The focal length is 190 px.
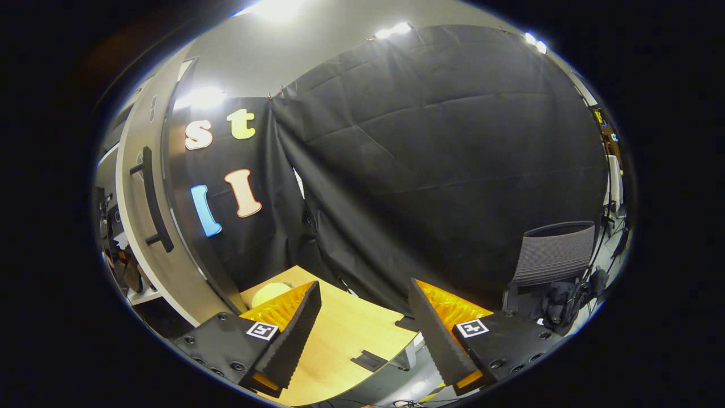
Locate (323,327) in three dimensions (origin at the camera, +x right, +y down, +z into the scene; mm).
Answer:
(-122, 411, 426)

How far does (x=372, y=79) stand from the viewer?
58.9cm

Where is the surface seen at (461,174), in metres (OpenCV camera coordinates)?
(0.336, -0.129, 0.539)

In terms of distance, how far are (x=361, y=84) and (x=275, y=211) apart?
93.7 cm

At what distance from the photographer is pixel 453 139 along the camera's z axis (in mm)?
513

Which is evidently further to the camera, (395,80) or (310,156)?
(310,156)

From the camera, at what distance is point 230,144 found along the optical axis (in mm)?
807

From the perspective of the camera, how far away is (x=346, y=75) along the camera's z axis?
0.65 meters

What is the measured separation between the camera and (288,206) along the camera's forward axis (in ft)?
3.41

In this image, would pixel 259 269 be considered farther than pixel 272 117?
No

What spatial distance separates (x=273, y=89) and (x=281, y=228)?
4.171 ft

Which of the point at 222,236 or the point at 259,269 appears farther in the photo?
the point at 259,269

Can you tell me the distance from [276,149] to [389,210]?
2.851 feet

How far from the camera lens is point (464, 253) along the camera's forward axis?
0.61 metres

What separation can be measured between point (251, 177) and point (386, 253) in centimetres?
91.0

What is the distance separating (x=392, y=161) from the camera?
669 millimetres

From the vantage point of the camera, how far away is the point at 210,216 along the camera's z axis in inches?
25.71

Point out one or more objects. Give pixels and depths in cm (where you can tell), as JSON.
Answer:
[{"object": "open cabinet door", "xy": [133, 226]}, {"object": "grey mesh chair", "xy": [552, 252]}, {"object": "wooden table", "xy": [351, 334], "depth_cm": 38.5}]
